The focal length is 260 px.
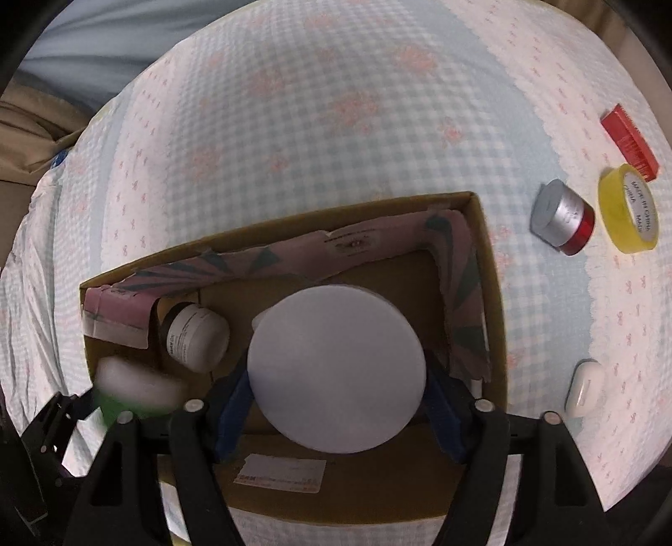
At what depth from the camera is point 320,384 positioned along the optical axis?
0.296 ft

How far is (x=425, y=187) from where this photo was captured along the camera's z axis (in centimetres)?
19.5

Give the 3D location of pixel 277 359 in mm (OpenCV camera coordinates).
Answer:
(-22, 28, 93)

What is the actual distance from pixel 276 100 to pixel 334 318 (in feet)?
0.85

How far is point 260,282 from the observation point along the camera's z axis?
0.21 meters

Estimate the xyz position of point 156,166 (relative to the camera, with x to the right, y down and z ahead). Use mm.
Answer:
(-239, -157, 254)

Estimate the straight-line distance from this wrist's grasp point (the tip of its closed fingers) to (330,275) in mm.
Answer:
81

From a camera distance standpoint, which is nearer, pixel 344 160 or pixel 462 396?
pixel 462 396

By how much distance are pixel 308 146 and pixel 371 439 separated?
9.08 inches

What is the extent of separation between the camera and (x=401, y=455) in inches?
5.79

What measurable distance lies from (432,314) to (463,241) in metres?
0.08

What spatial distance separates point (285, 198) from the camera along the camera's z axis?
21.7 centimetres

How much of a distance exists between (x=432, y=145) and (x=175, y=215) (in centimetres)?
27.4

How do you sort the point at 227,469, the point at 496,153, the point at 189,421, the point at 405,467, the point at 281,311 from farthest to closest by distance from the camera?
1. the point at 496,153
2. the point at 227,469
3. the point at 405,467
4. the point at 281,311
5. the point at 189,421

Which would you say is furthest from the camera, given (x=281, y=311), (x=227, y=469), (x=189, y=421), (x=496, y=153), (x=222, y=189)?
(x=222, y=189)

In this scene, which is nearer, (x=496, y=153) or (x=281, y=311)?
(x=281, y=311)

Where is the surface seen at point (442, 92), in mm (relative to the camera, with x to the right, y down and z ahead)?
(107, -194, 188)

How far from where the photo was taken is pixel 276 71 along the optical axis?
0.22m

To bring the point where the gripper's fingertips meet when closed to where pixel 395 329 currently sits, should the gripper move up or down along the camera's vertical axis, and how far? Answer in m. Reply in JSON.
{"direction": "up", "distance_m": 0.021}

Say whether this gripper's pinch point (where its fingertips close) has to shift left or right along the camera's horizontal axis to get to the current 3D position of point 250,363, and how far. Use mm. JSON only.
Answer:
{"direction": "left", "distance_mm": 35}

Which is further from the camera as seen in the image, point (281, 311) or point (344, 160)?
point (344, 160)

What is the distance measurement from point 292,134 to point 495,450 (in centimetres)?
27.0

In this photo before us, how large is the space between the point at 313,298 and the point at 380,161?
0.16 meters

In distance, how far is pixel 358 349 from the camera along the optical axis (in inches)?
3.51

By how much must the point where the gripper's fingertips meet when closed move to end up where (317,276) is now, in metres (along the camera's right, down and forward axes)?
(-0.016, -0.043, 0.066)

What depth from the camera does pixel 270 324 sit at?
9.4 cm

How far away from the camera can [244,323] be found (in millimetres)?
212
